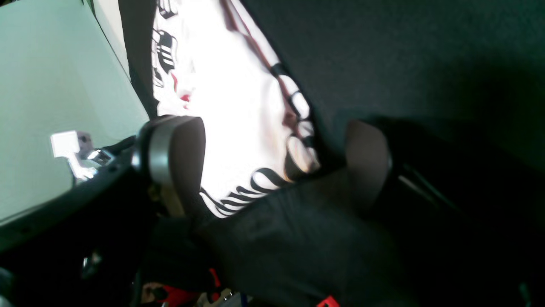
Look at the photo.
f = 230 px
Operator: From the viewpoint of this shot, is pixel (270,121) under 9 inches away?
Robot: Yes
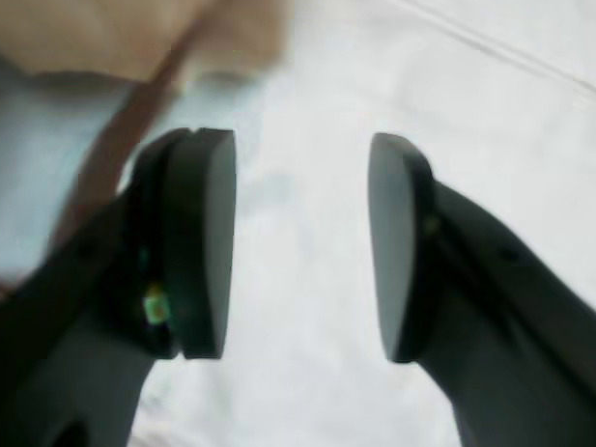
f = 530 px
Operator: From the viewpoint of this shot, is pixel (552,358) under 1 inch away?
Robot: No
